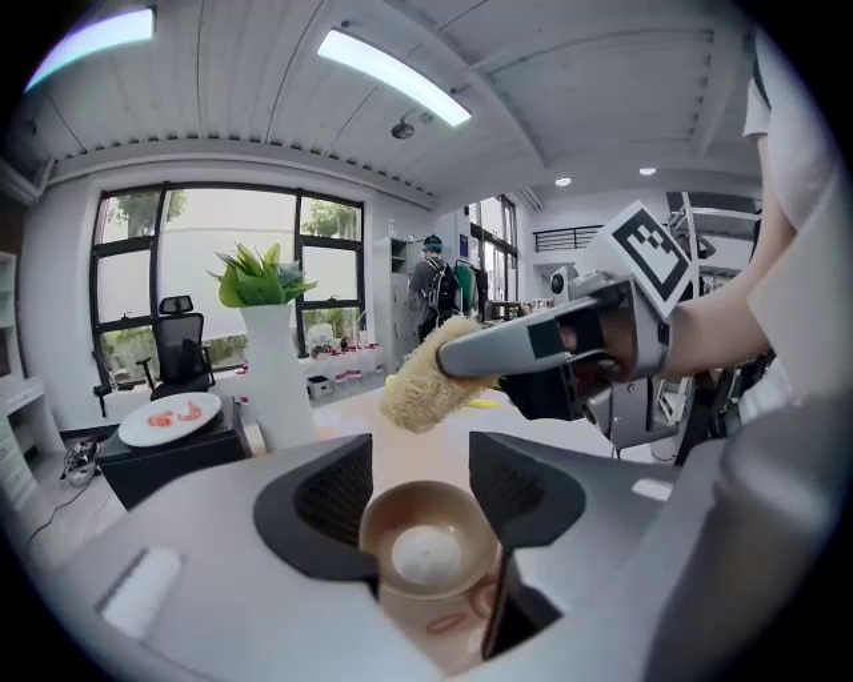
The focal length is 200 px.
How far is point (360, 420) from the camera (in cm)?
38.1
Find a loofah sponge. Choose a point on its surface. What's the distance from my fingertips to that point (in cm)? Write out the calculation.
Where the fingertips would meet: pixel (432, 428), depth ≈ 11.0 cm
Loofah sponge: pixel (421, 394), depth ≈ 13.5 cm
Forward = object depth − fingertip depth = 13.5 − 11.0 = 2.5 cm
Right of the fingertips ≈ -0.6 cm
Down from the fingertips ≈ -1.3 cm
Straight-line distance = √(forward² + right² + down²) = √(2.5² + (-0.6)² + (-1.3)²) = 2.9 cm
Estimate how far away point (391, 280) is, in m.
2.375
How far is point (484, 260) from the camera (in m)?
5.038
